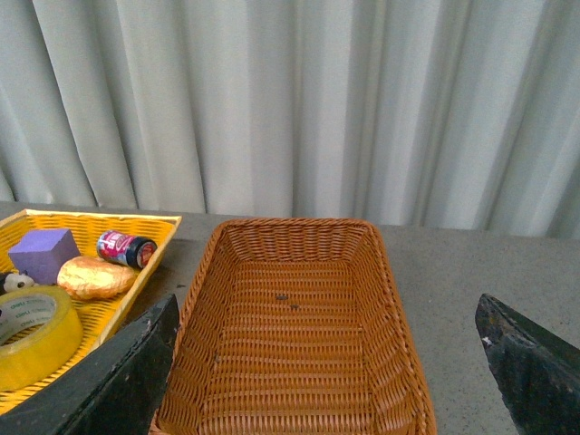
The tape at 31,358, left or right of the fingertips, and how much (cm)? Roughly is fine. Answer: left 28 cm
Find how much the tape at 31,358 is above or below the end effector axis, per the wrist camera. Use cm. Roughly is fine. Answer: down 24 cm
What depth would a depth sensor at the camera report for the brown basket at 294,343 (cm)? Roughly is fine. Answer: 43 cm
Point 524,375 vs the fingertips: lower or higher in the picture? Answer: lower
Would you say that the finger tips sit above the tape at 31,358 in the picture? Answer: yes
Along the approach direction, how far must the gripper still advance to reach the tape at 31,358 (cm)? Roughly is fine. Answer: 18 cm
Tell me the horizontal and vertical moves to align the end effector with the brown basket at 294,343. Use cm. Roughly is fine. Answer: left 0 cm, down 27 cm
